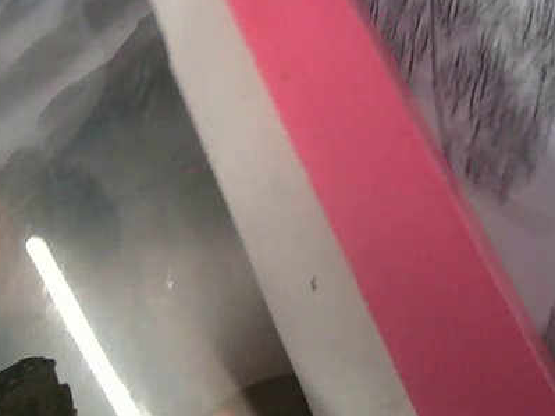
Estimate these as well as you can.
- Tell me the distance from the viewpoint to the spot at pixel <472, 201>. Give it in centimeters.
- Roughly 10.7 centimeters.
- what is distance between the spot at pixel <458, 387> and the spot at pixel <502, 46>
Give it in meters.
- Roughly 0.061 meters.
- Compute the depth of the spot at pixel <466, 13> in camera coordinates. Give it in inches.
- Roughly 4.3 inches.
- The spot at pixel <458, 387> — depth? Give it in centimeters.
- Roughly 9.1 centimeters.
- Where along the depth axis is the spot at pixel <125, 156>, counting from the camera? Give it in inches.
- Roughly 5.3 inches.
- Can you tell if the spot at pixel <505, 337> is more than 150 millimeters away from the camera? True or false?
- False.
